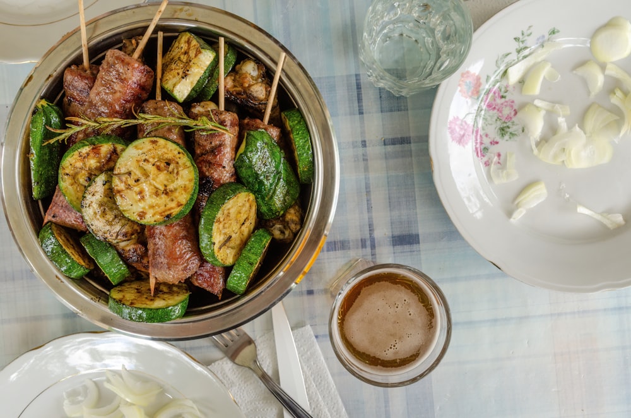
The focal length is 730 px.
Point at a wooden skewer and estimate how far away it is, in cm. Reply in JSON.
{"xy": [221, 74], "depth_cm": 47.6}
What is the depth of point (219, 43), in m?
0.48
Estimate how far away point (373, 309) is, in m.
0.58
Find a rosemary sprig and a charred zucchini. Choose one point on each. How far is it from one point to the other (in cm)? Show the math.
Rosemary sprig: pixel (138, 120), depth ≈ 46.3 cm
Charred zucchini: pixel (45, 150), depth ≈ 47.5 cm
Gap in the image plane ≈ 6.7 cm
Depth gap = 47.5 - 46.3 = 1.2 cm
Straight-line distance = √(gap in the image plane² + depth gap²) = √(6.7² + 1.2²) = 6.8 cm
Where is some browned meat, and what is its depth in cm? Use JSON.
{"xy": [214, 151], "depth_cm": 47.5}
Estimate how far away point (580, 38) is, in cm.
57.6
